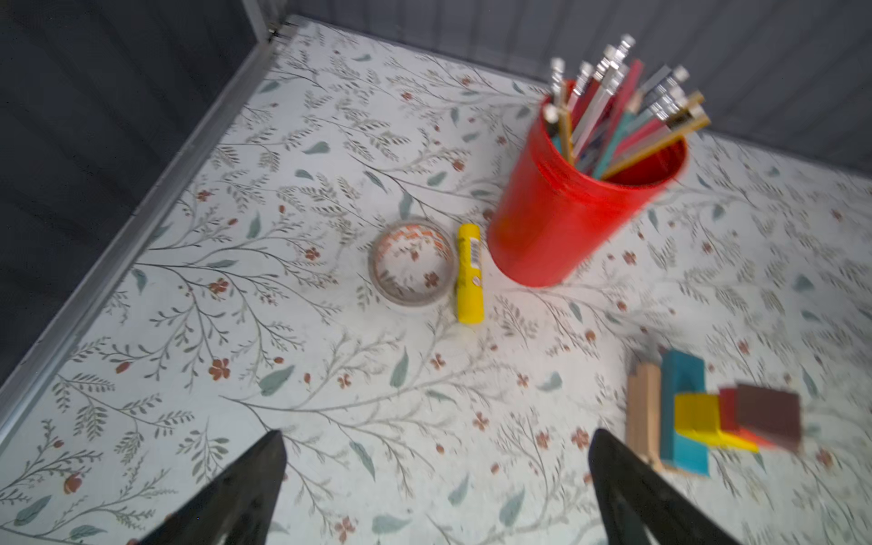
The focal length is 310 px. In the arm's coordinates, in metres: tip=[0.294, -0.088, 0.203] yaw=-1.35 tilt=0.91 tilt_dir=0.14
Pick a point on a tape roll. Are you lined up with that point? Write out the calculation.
Tape roll: pixel (410, 262)
Where the gripper would land if lowered vertically: (411, 436)
Gap right in the image ≈ -0.005 m
Gap up in the image ≈ 0.158 m
Image right, in the arm's axes = (cos(yaw), sin(yaw)) = (cos(-1.35), sin(-1.35)) = (0.219, -0.976)
Image up, in the arm's axes = (-sin(yaw), cos(yaw)) = (0.976, 0.219)
Move = gap right × image right + gap up × image up = -0.005 × (0.219, -0.976) + 0.158 × (0.976, 0.219) = (0.153, 0.039) m
New position = tip + move = (0.294, -0.088) + (0.153, 0.039) = (0.447, -0.049) m
Length of the move = √(0.153² + 0.039²) = 0.158 m
Lined up (within 0.02 m)? 0.158 ≥ 0.02, so no
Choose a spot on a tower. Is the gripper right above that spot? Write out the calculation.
Tower: pixel (694, 410)
Where the gripper would land if lowered vertically: (411, 436)
Gap right in the image ≈ 0.217 m
Gap up in the image ≈ 0.016 m
Image right, in the arm's axes = (cos(yaw), sin(yaw)) = (cos(-1.35), sin(-1.35)) = (0.219, -0.976)
Image up, in the arm's axes = (-sin(yaw), cos(yaw)) = (0.976, 0.219)
Move = gap right × image right + gap up × image up = 0.217 × (0.219, -0.976) + 0.016 × (0.976, 0.219) = (0.063, -0.208) m
New position = tip + move = (0.294, -0.088) + (0.063, -0.208) = (0.357, -0.296) m
Length of the move = √(0.063² + (-0.208)²) = 0.217 m
Lined up (within 0.02 m)? 0.217 ≥ 0.02, so no
